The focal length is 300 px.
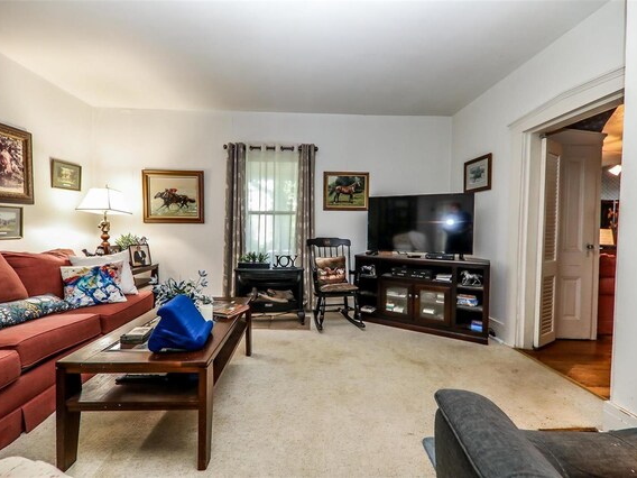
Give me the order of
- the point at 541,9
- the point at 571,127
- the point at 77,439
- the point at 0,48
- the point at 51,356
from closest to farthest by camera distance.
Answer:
the point at 77,439, the point at 51,356, the point at 541,9, the point at 0,48, the point at 571,127

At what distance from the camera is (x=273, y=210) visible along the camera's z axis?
414 cm

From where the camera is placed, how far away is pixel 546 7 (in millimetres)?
2134

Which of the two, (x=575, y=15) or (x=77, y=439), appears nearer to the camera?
(x=77, y=439)

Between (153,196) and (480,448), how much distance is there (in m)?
4.32

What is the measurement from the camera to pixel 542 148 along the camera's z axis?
293 centimetres

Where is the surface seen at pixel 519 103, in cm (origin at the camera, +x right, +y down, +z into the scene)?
(191, -129, 293)

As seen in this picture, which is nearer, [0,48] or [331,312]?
[0,48]

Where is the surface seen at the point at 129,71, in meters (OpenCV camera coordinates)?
(-1.89, -1.67, 2.98)

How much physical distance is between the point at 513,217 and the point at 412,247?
106cm

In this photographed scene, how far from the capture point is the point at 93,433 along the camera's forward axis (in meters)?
1.64

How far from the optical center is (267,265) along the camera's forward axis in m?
3.74

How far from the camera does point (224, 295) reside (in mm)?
3976

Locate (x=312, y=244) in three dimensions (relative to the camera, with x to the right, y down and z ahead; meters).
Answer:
(-0.09, 0.07, 3.95)

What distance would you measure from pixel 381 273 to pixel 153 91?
3.44m

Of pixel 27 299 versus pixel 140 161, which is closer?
pixel 27 299

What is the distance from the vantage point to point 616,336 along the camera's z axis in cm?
176

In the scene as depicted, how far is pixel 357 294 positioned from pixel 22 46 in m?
3.97

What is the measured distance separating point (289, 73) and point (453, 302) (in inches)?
115

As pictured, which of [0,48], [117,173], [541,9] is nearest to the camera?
[541,9]

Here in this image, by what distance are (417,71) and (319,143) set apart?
156 cm

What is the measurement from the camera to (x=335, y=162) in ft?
13.9

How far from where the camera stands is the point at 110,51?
2618mm
